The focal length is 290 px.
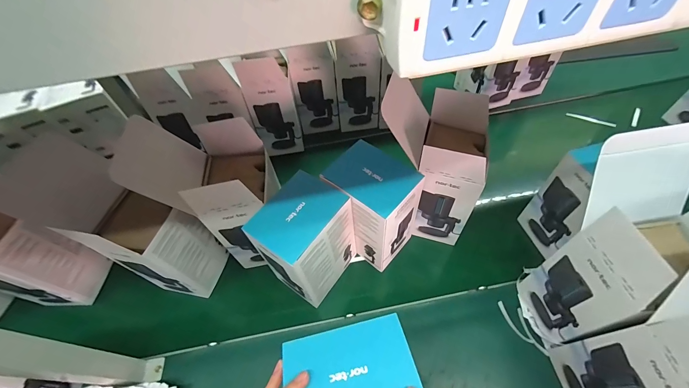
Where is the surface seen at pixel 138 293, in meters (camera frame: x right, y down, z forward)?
(-0.513, 0.248, 0.732)

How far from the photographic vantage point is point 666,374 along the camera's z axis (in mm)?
327

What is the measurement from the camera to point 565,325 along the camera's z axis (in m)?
0.487

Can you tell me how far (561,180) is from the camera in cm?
54.2

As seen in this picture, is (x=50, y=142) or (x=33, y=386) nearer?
(x=33, y=386)

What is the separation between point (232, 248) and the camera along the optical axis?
62.0 cm

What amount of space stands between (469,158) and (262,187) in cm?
34.8

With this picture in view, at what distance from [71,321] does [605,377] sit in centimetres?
99.6

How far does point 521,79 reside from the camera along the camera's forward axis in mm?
862

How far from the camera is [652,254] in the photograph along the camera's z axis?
12.99 inches

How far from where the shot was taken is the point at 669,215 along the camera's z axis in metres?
0.422

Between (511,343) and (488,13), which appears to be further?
(511,343)

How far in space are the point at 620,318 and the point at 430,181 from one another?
1.019ft

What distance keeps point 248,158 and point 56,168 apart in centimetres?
70.9

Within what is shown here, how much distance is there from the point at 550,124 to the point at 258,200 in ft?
4.020

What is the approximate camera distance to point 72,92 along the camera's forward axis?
0.704 meters

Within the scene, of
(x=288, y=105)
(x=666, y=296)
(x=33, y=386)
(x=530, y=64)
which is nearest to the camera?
(x=666, y=296)

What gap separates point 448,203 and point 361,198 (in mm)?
168

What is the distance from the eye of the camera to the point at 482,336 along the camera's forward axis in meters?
0.557

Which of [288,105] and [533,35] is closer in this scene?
[533,35]

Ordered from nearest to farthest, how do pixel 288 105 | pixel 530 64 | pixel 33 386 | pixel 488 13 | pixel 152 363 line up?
pixel 488 13
pixel 33 386
pixel 152 363
pixel 288 105
pixel 530 64

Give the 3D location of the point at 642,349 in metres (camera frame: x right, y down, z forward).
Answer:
(0.356, 0.187, 0.353)

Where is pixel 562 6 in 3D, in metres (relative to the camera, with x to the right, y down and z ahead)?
(0.092, -0.079, 0.124)
